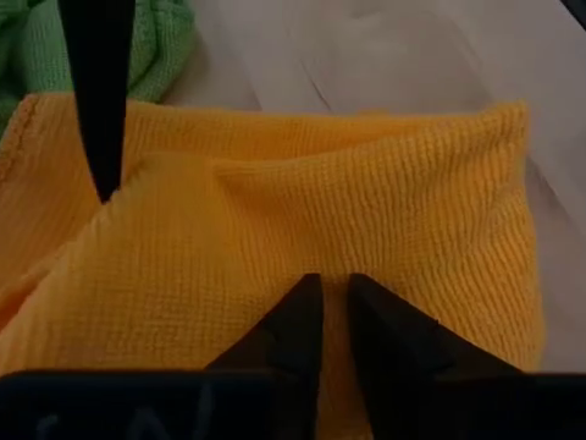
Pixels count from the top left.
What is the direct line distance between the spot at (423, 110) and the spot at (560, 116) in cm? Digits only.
5.6
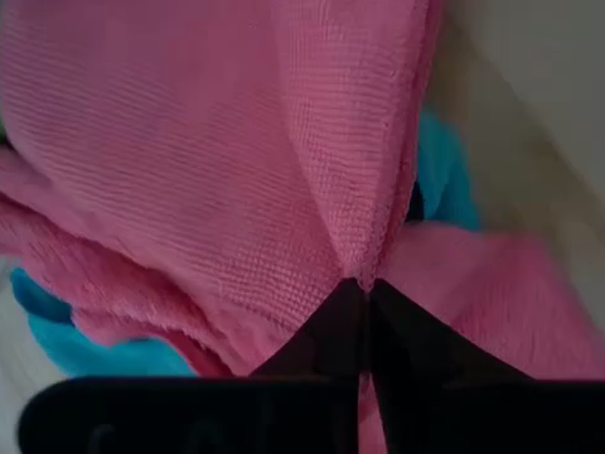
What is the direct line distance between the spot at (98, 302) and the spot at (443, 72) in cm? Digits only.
15.7
